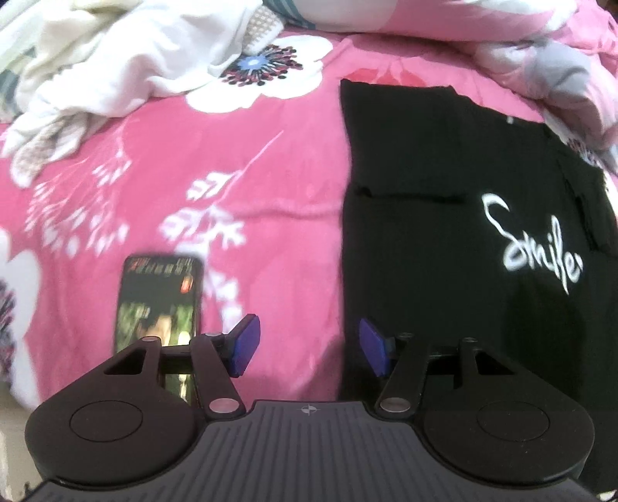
How far away does the spot at (x=318, y=297) sit from the point where this was shot?
Answer: 225 millimetres
How far away does the spot at (x=164, y=235) sit from the point where this was shot?
Answer: 238 millimetres
How far away does the spot at (x=329, y=328) sit from the point where this was shot?
Answer: 215 millimetres
How far away does the spot at (x=514, y=353) sit from the point where this was shot?
Answer: 212 millimetres
How far away does the spot at (x=129, y=43) sit from the point where this was shot?
Answer: 235 millimetres
How far away does the spot at (x=369, y=387) sit from the point where this was shot?
Answer: 197 millimetres
